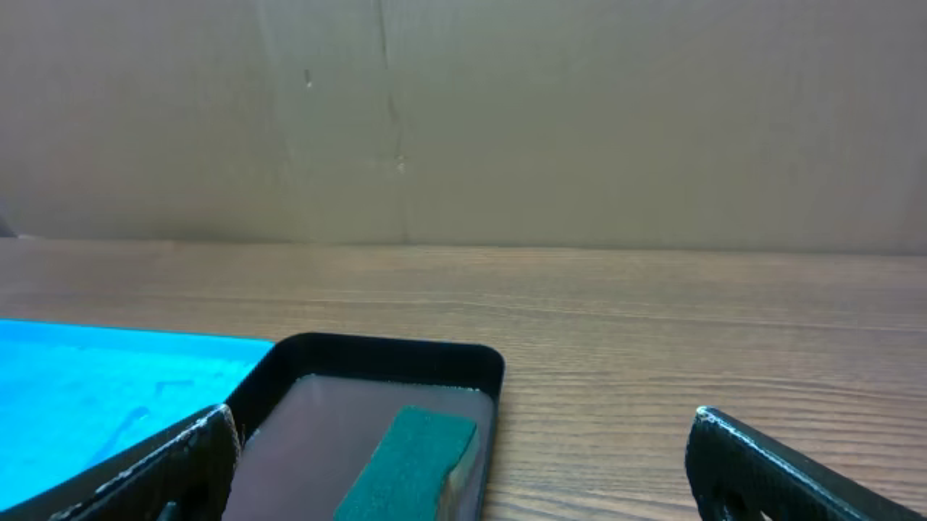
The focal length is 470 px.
Prompt: Say whether the green sponge at column 410, row 484 is left of the gripper.
Response: yes

Prompt: What is the separation between the fingertips and the light blue plate at column 102, row 384?
Response: It's 446 mm.

Prompt: Ignoring left-right and up-down, how far ahead of the fingers along the tool axis is the green sponge at column 410, row 484?
Response: About 116 mm.

Prompt: Using the camera on my hand, how far up or down is the green sponge at column 410, row 484 from where I point?
Response: 155 mm down in the wrist view.

